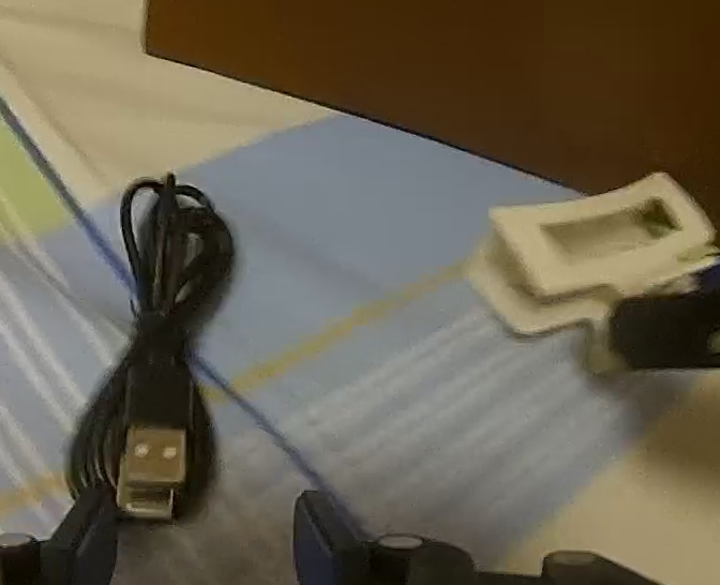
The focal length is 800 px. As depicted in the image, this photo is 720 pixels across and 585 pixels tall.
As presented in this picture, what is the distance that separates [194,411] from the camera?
174 millimetres

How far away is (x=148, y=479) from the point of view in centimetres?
15.2

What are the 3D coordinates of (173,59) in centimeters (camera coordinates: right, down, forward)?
(-6.2, -8.1, 26.2)

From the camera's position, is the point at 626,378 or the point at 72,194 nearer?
the point at 72,194

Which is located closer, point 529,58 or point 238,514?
point 238,514

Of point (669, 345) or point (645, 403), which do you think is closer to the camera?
point (669, 345)

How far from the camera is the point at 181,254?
20.9cm

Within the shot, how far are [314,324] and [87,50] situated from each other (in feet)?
0.42

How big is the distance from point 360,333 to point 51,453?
3.50 inches

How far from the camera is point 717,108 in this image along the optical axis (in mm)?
245

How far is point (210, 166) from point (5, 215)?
0.06 metres

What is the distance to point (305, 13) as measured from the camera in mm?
242

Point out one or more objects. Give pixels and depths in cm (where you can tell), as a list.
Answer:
- clip [586,254]: 23.3 cm
- coiled black USB cable [158,329]

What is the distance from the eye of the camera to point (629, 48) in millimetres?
234

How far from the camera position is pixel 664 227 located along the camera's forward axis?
25.4 cm

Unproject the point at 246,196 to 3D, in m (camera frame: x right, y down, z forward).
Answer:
(-0.033, -0.029, 0.237)

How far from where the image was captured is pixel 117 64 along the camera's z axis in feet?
0.83
